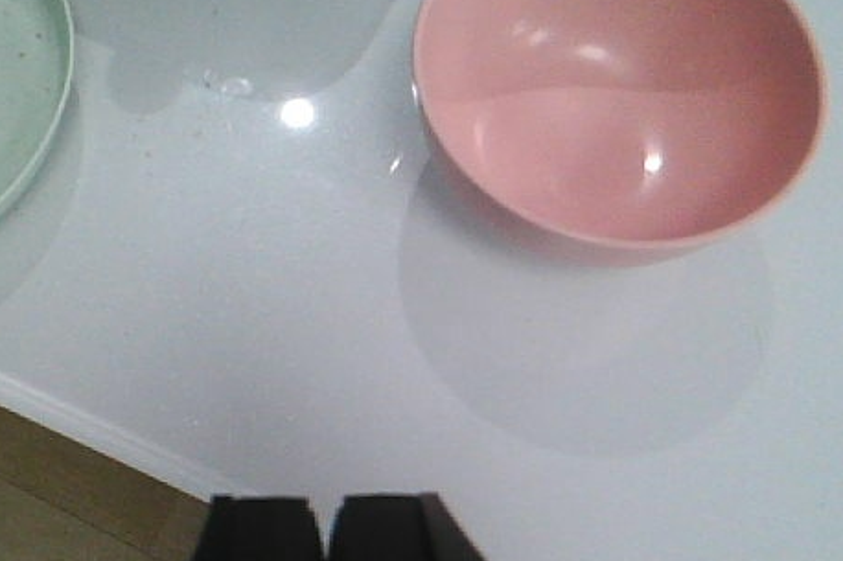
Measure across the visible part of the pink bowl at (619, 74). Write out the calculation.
Actual size ≈ 13.0 cm
Edge pixels: (415, 35), (821, 116)
Size in the image = √((821 - 415)² + (116 - 35)²) = 414 px
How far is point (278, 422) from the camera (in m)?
0.314
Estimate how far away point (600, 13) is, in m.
0.345
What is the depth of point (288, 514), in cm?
10.3
